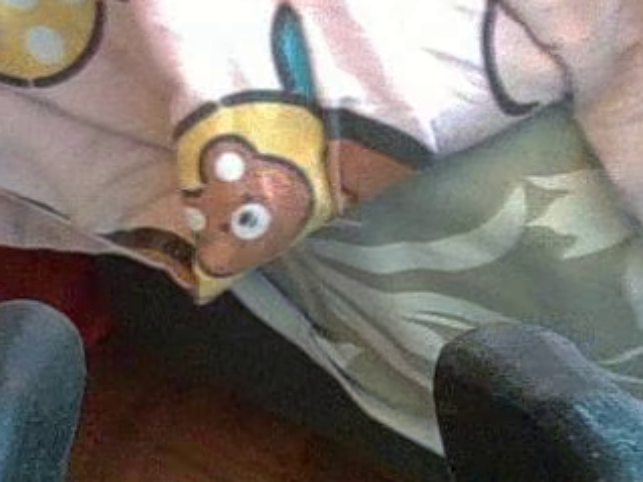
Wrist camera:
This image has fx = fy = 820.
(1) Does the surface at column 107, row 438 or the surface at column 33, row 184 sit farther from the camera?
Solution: The surface at column 107, row 438
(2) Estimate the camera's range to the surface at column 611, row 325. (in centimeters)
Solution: About 33.2 cm
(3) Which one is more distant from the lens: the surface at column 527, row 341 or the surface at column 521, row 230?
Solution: The surface at column 521, row 230
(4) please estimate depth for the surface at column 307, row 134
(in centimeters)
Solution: About 26.7 cm
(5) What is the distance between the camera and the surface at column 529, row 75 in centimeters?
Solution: About 28.9 cm
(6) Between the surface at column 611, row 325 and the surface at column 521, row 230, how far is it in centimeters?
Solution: About 5.6 cm
